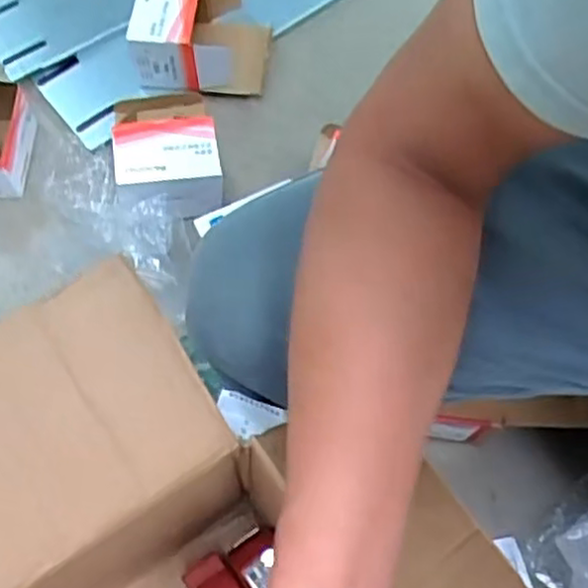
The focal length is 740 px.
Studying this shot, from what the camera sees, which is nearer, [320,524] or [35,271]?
[320,524]

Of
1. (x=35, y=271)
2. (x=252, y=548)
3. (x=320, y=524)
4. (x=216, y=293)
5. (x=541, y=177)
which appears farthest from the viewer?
(x=35, y=271)

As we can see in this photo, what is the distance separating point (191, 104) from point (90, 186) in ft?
0.496

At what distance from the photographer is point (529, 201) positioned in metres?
0.411

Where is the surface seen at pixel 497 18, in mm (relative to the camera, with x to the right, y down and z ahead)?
(77, -104, 278)

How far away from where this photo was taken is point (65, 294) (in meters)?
0.421

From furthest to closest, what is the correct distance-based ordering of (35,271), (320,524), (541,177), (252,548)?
(35,271), (252,548), (541,177), (320,524)

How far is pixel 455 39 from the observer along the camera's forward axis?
0.313 metres

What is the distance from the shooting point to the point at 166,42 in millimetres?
823

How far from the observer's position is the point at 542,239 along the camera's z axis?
41.2 centimetres

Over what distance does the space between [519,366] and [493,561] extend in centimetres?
14.9

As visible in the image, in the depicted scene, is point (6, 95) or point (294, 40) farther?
point (294, 40)

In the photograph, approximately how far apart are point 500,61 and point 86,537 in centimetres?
33.3

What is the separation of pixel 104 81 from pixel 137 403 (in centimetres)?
59.0

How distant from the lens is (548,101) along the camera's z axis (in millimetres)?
276

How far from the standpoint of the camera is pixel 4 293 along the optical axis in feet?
2.584

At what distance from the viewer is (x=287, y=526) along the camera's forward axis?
336 millimetres

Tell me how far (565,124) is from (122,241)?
51.9 cm

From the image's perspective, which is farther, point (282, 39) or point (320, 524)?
point (282, 39)

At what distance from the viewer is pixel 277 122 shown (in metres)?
0.854

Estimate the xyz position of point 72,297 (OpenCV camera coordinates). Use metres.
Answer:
(-0.128, 0.002, 0.423)

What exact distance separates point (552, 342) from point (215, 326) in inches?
7.82

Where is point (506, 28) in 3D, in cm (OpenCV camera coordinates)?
(7.9, -9.9, 27.3)
